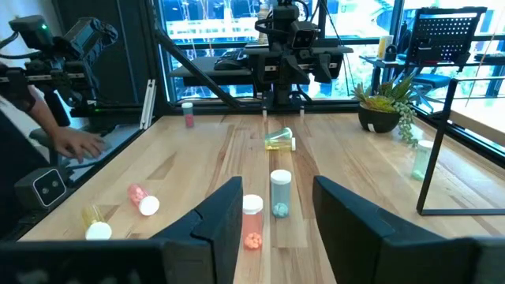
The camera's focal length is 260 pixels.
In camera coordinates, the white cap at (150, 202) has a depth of 35.6 centimetres.
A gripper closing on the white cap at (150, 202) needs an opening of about 2.6 centimetres.
